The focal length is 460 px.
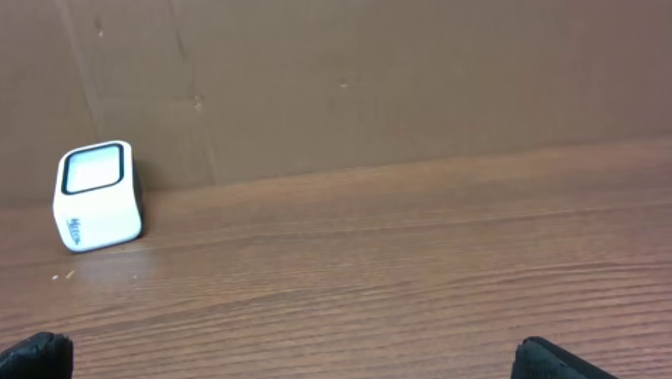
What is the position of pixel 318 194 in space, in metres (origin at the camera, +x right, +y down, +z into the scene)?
(-0.024, 0.006, 0.579)

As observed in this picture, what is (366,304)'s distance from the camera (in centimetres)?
38.6

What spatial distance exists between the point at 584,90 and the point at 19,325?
2.236 ft

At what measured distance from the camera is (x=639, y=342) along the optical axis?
32.8cm

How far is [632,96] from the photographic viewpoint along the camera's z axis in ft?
1.998

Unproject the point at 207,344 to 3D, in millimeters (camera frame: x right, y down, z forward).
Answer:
(-103, 123, 360)

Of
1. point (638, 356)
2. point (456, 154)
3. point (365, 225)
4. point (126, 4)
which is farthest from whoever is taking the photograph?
point (456, 154)

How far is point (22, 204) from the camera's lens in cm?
65.7

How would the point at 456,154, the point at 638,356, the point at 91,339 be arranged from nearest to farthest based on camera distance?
the point at 638,356
the point at 91,339
the point at 456,154

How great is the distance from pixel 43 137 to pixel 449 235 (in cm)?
55.3

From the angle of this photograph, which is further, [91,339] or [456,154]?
[456,154]

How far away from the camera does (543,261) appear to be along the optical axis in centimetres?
41.5

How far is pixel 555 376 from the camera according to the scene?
0.084m

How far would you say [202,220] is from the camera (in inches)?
21.67

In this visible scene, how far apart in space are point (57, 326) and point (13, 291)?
0.337 ft

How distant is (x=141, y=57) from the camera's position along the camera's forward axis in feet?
1.859

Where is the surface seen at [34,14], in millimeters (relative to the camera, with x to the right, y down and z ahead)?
(-375, -218, 539)

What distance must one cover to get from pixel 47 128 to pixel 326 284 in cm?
46.7

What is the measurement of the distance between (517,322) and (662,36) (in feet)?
1.434

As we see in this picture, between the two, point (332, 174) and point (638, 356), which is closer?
point (638, 356)

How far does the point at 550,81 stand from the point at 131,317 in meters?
0.549

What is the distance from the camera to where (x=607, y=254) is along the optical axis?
0.418m

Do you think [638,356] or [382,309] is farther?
[382,309]
